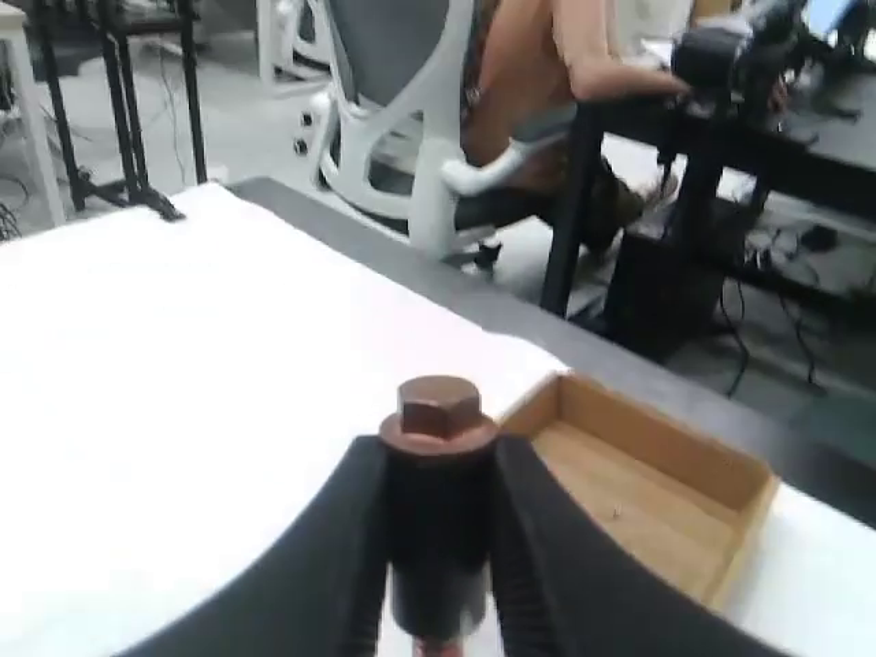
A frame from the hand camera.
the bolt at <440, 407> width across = 0.014 m
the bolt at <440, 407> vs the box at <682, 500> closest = the bolt
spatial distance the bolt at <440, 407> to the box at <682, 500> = 0.372 m
